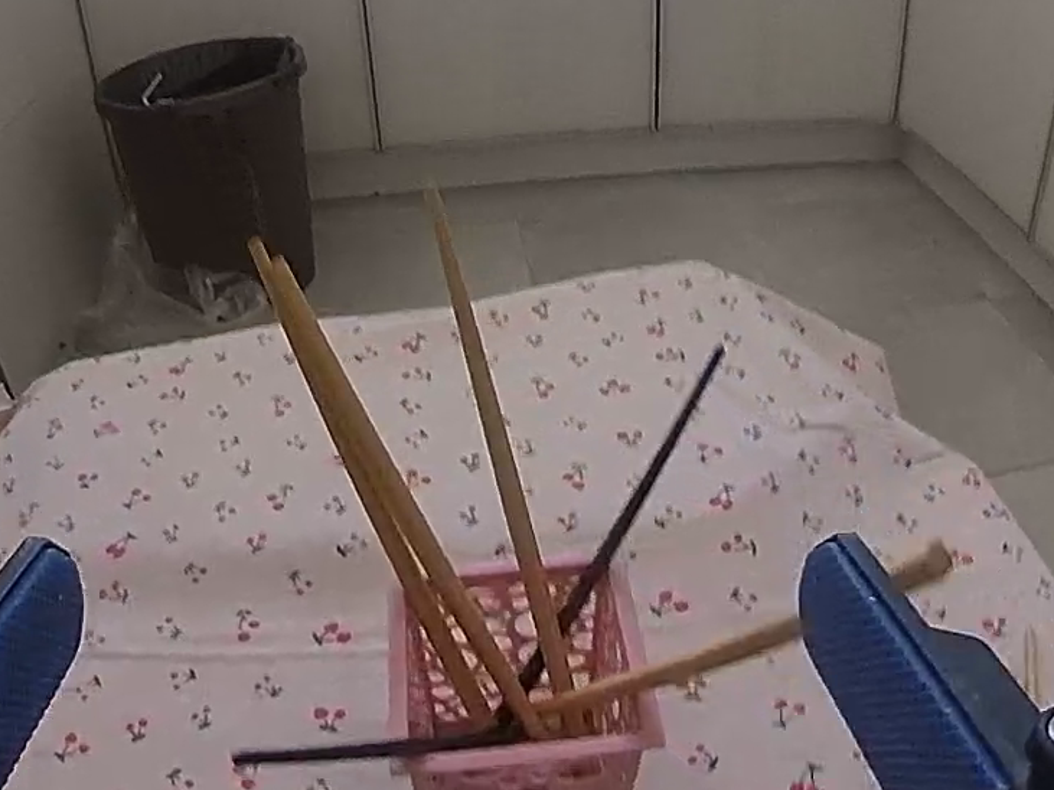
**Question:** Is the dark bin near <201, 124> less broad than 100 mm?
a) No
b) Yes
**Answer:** a)

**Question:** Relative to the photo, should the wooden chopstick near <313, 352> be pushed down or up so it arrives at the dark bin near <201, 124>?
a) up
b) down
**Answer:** a)

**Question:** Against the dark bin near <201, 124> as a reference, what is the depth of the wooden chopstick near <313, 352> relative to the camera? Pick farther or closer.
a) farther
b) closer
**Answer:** b)

